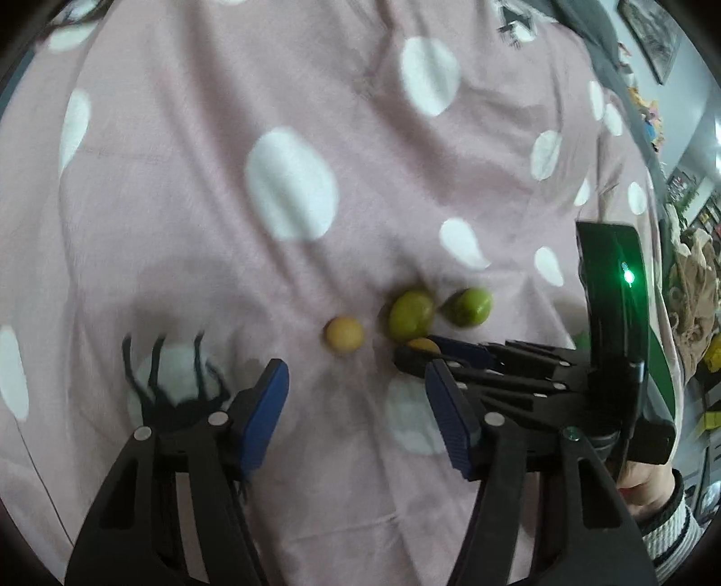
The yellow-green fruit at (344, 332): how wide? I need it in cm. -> 2.8
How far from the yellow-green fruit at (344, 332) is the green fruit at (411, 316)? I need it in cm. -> 5.0
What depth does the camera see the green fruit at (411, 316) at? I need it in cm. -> 19.6
